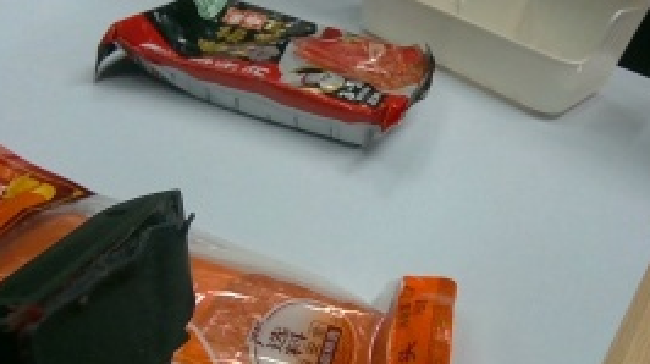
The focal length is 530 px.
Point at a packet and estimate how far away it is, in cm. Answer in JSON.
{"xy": [316, 79], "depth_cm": 32.0}
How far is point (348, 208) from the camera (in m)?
0.276
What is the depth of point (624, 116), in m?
0.472
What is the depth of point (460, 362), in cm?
20.9
